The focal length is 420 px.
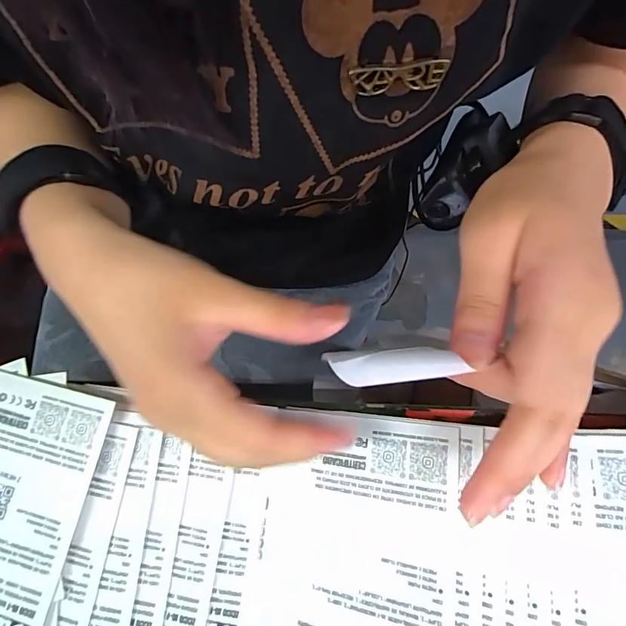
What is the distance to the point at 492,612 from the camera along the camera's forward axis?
0.562 feet

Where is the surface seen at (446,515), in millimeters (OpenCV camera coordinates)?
(57, 87, 183)

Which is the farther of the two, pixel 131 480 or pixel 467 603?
pixel 131 480

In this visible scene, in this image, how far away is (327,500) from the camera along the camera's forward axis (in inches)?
8.07

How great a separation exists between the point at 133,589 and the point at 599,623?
0.657ft

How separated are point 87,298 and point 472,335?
0.145 metres

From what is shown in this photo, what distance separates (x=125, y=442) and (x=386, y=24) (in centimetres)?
21.5

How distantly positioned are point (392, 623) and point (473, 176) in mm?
210

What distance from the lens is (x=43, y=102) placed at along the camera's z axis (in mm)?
224

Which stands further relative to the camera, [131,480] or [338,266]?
[338,266]

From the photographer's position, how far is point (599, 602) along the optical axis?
163 millimetres

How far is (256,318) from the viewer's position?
0.514 feet

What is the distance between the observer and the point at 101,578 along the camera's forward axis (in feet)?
0.670

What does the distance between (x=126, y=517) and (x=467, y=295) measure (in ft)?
0.628

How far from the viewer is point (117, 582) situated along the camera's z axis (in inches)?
8.02

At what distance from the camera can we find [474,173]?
216 mm

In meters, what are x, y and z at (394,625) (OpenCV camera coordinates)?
(0.035, 0.132, 0.179)

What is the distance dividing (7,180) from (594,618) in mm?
304

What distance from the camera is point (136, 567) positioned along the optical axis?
0.674 ft

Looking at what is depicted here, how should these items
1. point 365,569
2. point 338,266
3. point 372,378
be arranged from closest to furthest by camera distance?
point 372,378, point 365,569, point 338,266

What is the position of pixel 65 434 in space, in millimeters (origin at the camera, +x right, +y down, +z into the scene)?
(-124, 61, 212)

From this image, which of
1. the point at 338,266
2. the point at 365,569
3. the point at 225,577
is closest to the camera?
the point at 365,569

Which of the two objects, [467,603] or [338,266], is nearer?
[467,603]
